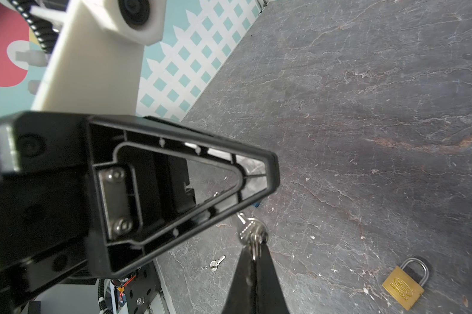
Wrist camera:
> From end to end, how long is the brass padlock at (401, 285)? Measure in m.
0.043
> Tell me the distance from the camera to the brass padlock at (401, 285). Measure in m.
0.189
